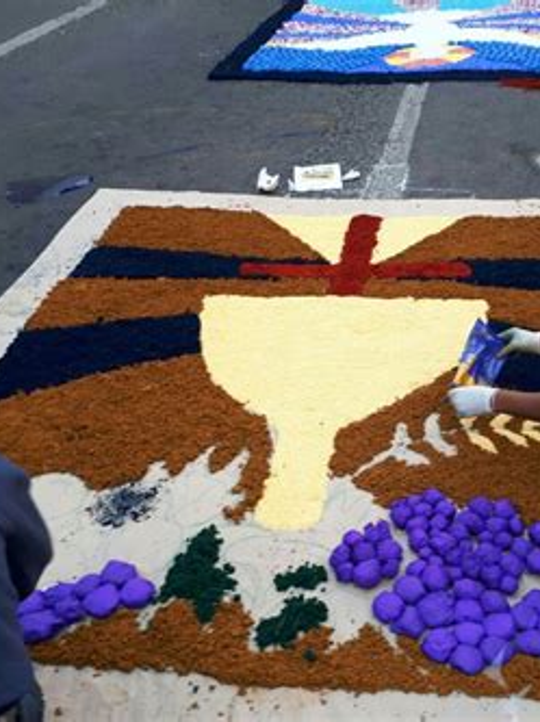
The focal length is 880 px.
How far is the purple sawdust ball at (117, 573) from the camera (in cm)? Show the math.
Edge pixels: (99, 573), (139, 573)
Physical size: about 9.9 cm
Size in the image = 139 - 99 = 40 px
Distance = focal length * physical size / size in the image = 880 * 9.9 / 40 = 217.8 cm
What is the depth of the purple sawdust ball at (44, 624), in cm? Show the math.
Edge pixels: (22, 630), (62, 620)
Physical size: about 9.9 cm
Size in the image = sqrt((62 - 22)^2 + (630 - 620)^2) = 41 px
Distance = focal length * physical size / size in the image = 880 * 9.9 / 41 = 212.5 cm
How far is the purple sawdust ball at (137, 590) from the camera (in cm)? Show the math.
Edge pixels: (119, 592), (156, 592)
Physical size: about 9.2 cm
Size in the image = 156 - 119 = 37 px
Distance = focal length * physical size / size in the image = 880 * 9.2 / 37 = 218.8 cm
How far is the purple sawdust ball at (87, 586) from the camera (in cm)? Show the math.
Edge pixels: (75, 594), (101, 576)
Physical size: about 8.0 cm
Size in the image = sqrt((101 - 75)^2 + (594 - 576)^2) = 32 px
Distance = focal length * physical size / size in the image = 880 * 8.0 / 32 = 220.0 cm
